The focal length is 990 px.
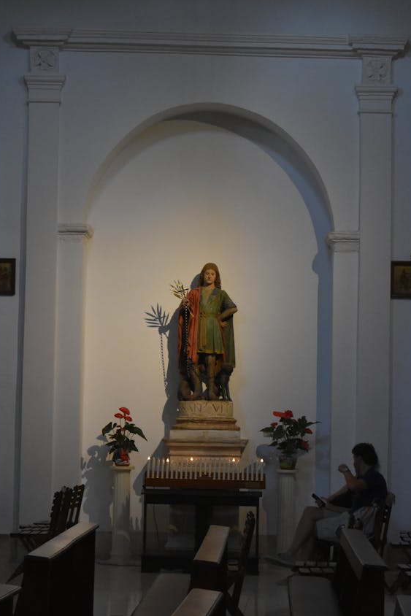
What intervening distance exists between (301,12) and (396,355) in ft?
11.9

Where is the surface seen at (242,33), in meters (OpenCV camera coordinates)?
(0.37, -2.78, 9.91)

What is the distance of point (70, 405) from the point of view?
965 cm

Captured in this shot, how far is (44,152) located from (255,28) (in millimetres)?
2482

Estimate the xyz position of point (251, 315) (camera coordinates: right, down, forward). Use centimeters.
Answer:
(48, 8, 1033)

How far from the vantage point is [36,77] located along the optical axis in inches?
384

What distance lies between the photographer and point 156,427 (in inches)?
401

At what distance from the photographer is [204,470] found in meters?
9.05

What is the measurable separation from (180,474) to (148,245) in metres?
2.63

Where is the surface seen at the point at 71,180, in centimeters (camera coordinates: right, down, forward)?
(-134, -127, 980)

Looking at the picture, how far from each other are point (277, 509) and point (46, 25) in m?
5.32

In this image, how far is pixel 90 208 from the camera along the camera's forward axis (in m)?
10.3

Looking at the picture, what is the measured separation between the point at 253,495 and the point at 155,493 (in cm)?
87

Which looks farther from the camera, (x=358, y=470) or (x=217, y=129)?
(x=217, y=129)

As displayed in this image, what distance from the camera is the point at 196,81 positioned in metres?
9.92

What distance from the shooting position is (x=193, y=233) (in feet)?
34.2

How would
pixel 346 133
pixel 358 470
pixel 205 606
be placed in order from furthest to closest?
1. pixel 346 133
2. pixel 358 470
3. pixel 205 606

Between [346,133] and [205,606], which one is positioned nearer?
[205,606]

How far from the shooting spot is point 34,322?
964cm

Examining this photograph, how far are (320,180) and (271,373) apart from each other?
2046 mm

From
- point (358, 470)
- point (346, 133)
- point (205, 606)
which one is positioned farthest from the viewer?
point (346, 133)

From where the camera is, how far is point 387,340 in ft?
31.6
